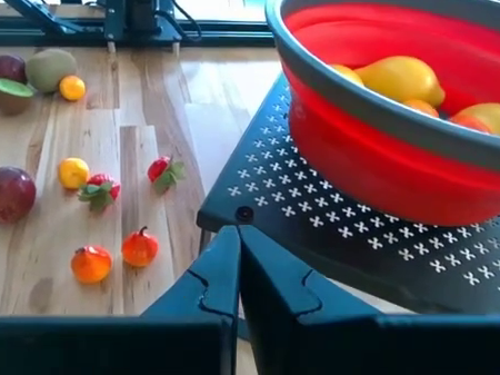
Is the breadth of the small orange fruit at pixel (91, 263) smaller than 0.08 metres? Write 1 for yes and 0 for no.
1
